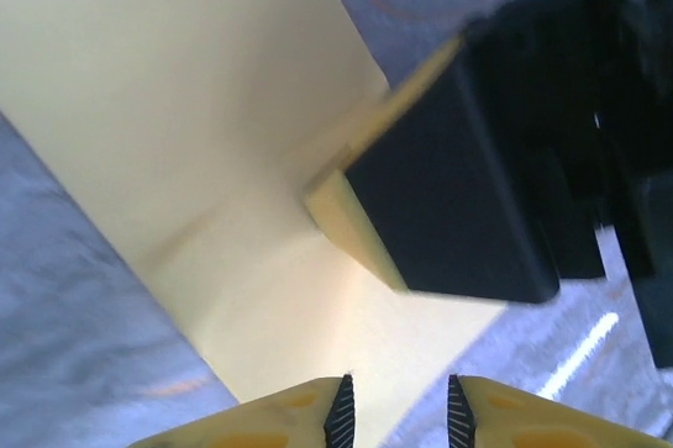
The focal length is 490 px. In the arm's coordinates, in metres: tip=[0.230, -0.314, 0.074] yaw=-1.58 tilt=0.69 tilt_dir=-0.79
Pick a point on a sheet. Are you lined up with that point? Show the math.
Sheet: pixel (178, 84)
Where the gripper would land if lowered straight down: (298, 340)
Offset right in the image ≈ -0.035 m
Offset up in the image ≈ 0.073 m
Image right, in the arm's axes = (cos(yaw), sin(yaw)) = (cos(-1.58), sin(-1.58)) = (-0.009, -1.000)
Image up, in the arm's axes = (-sin(yaw), cos(yaw)) = (1.000, -0.009)
Move = offset right * image right + offset up * image up = -0.035 * (-0.009, -1.000) + 0.073 * (1.000, -0.009) = (0.073, 0.034) m
Target = tip + move = (0.230, -0.314) + (0.073, 0.034) = (0.303, -0.280) m
Length of the move = sqrt(0.073^2 + 0.034^2) = 0.081 m
Lined up (within 0.02 m)? 0.081 >= 0.02, so no
